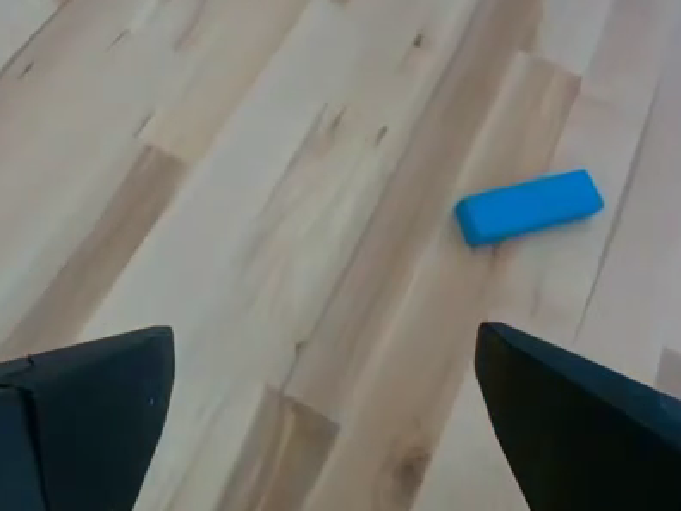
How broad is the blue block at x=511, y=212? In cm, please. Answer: It's about 2.5 cm across.
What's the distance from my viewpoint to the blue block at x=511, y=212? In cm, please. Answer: Around 29.4 cm.
